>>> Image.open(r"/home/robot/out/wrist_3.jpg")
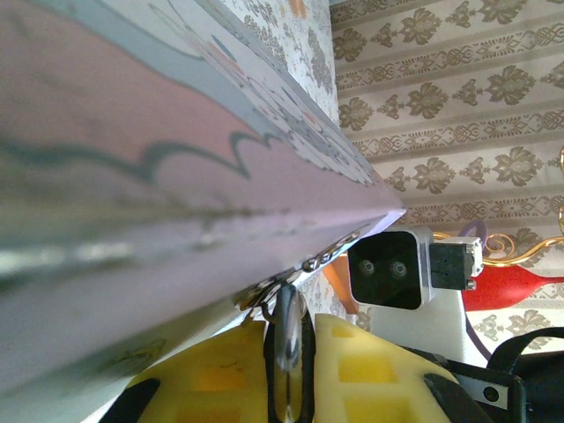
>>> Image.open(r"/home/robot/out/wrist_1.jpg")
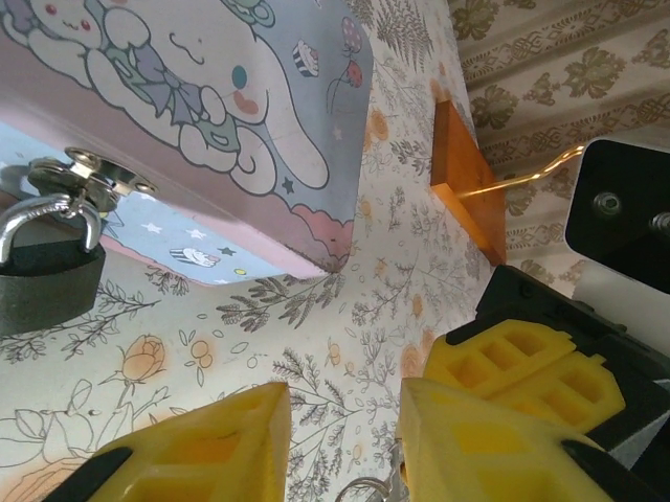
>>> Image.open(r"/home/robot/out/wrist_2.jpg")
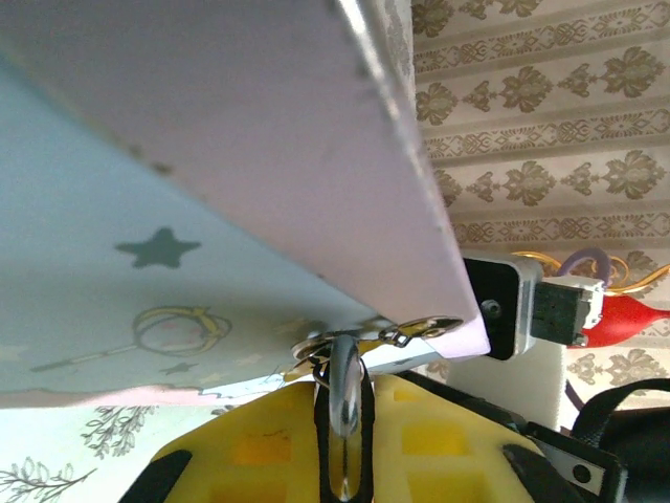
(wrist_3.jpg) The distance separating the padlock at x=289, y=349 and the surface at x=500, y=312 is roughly 0.67 m.
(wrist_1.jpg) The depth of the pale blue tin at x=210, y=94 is 0.12 m.
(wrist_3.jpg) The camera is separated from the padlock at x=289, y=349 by 0.07 m.
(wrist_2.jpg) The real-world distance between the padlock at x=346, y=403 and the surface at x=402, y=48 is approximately 0.57 m.
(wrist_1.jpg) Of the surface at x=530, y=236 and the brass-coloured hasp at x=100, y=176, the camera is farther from the surface at x=530, y=236.
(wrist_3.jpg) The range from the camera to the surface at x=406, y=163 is 0.66 m.
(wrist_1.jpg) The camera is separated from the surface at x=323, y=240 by 0.15 m.
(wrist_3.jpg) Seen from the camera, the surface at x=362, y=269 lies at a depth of 0.19 m.
